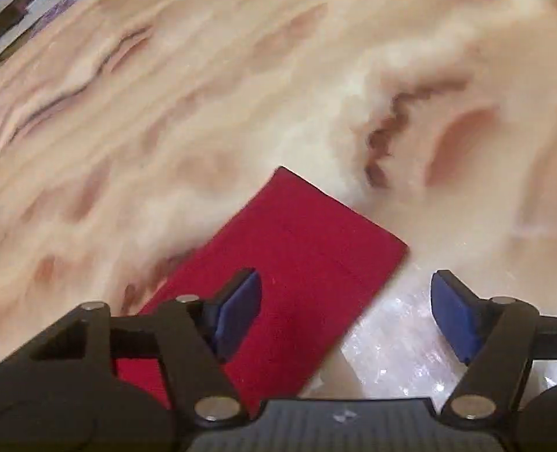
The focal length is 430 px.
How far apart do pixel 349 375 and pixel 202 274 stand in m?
0.090

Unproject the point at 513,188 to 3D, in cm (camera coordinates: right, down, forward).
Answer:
(10.6, -1.6, 17.6)

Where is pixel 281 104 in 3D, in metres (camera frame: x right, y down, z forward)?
(0.001, -0.073, 0.252)

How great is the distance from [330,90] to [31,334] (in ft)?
0.815

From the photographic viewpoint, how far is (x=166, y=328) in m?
0.088

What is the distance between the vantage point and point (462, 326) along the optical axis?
0.336 ft

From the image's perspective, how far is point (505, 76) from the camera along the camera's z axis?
0.204 meters

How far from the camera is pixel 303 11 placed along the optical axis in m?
0.292

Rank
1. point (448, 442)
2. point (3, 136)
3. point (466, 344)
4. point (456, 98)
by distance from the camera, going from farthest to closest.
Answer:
point (3, 136)
point (456, 98)
point (466, 344)
point (448, 442)

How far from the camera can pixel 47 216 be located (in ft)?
0.960

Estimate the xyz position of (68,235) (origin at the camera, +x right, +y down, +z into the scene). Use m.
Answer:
(-0.145, 0.010, 0.272)

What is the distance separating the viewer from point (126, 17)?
40.9 cm

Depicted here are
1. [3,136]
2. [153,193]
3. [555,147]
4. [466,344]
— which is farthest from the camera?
[3,136]

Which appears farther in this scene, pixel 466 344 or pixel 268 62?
pixel 268 62

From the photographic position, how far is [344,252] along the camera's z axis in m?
0.191

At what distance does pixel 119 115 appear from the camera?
0.314 meters

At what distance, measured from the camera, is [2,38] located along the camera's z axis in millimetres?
1487

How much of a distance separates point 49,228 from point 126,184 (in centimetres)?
7.7

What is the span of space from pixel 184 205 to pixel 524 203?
0.584ft

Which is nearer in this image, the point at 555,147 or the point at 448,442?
the point at 448,442

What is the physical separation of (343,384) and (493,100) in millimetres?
162

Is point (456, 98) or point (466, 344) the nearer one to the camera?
point (466, 344)

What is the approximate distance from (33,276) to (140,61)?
199 millimetres
